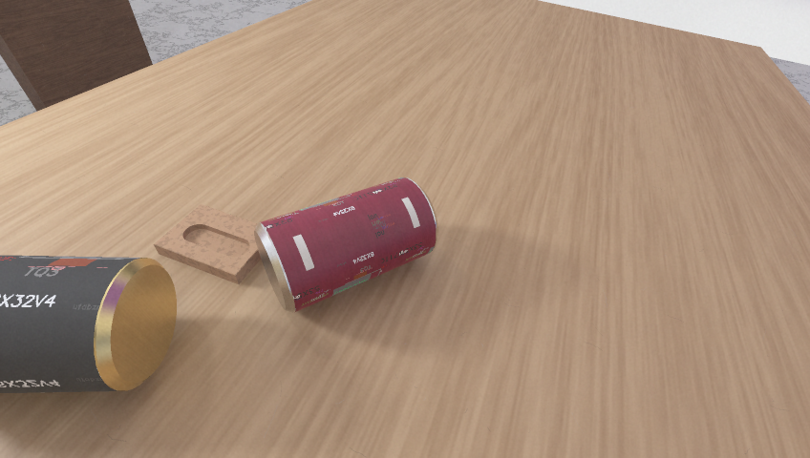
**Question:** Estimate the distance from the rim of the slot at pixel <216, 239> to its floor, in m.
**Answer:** About 0.006 meters.

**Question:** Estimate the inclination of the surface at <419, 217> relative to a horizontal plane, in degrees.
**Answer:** About 43°.

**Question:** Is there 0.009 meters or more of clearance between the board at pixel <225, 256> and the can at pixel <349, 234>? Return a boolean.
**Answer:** True

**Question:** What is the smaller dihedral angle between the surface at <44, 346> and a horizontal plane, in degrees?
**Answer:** About 50°.

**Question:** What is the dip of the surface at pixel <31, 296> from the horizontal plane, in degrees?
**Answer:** About 11°.

